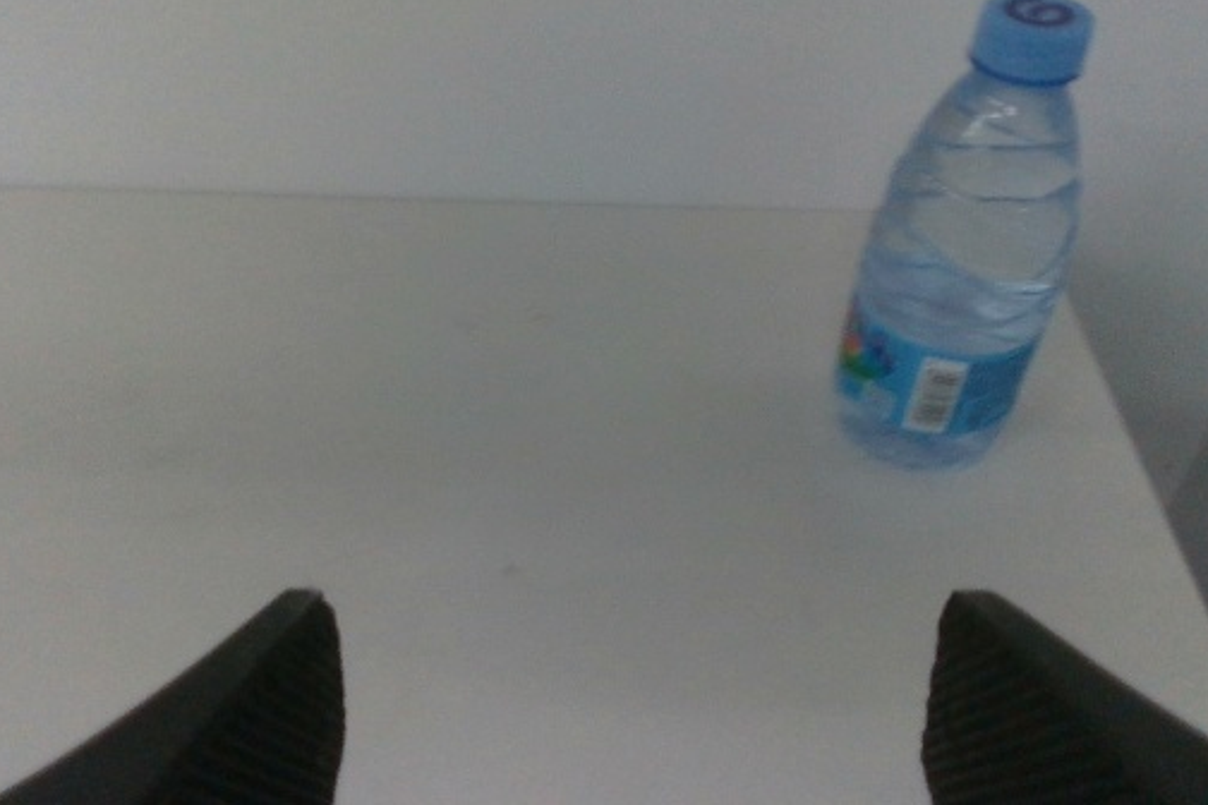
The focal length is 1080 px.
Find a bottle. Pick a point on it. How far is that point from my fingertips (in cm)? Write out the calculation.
Where the fingertips would meet: pixel (644, 661), depth ≈ 11.9 cm
Bottle: pixel (971, 240), depth ≈ 33.8 cm
Ahead = object depth - fingertip depth = 33.8 - 11.9 = 21.9 cm
Right of the fingertips ≈ 11.4 cm
Down from the fingertips ≈ -7.3 cm
Straight-line distance = sqrt(ahead^2 + right^2 + down^2) = sqrt(21.9^2 + 11.4^2 + (-7.3)^2) = 25.7 cm
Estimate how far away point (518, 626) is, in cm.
34.7
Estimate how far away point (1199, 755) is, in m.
0.08
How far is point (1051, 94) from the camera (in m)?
0.30
